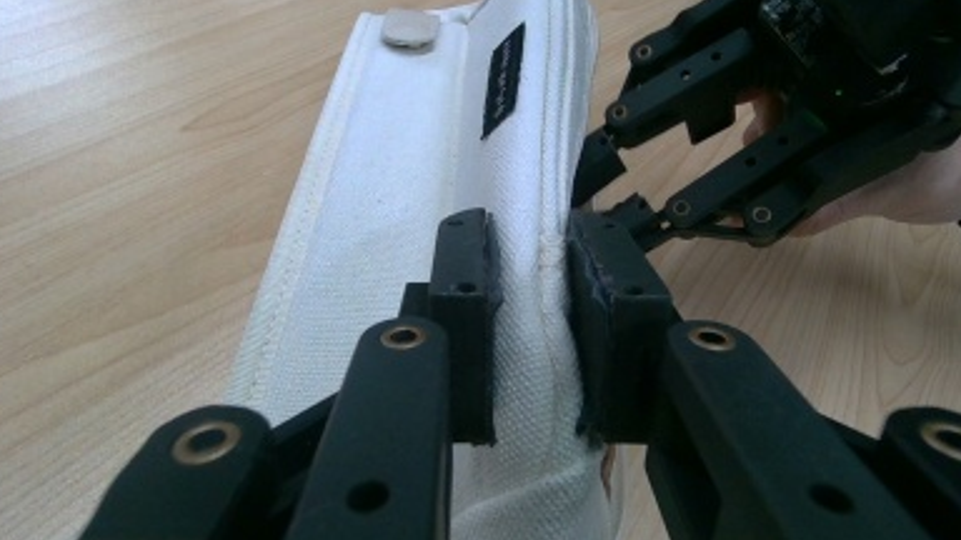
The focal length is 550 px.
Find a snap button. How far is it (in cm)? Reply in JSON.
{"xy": [411, 28], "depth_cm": 24.7}
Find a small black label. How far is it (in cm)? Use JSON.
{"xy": [501, 78], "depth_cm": 16.4}
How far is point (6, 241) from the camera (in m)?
0.171
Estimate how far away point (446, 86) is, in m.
0.231
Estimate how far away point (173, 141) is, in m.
0.209
